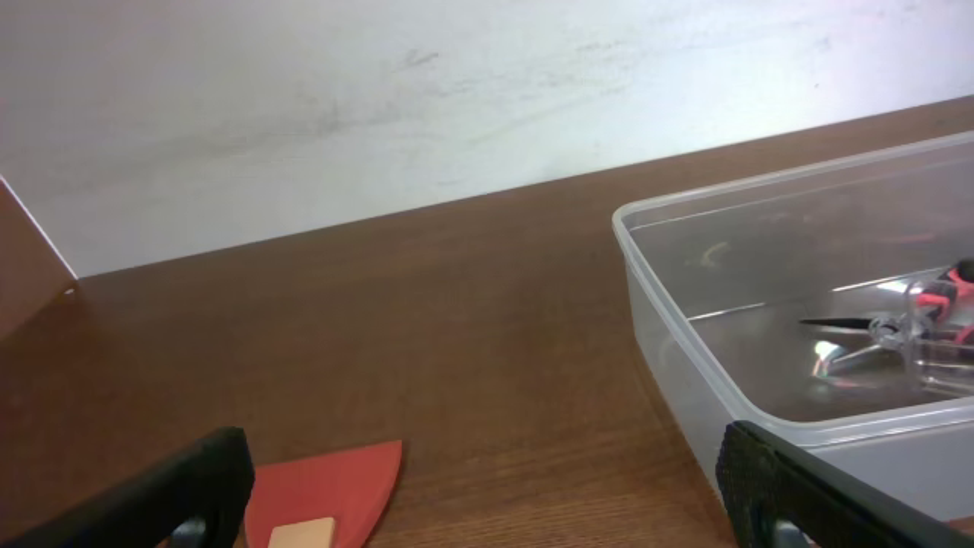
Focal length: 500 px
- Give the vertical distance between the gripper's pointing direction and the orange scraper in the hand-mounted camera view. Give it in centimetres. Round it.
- 17cm down
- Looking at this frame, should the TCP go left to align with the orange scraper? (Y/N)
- Y
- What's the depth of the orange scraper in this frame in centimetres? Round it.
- 29cm
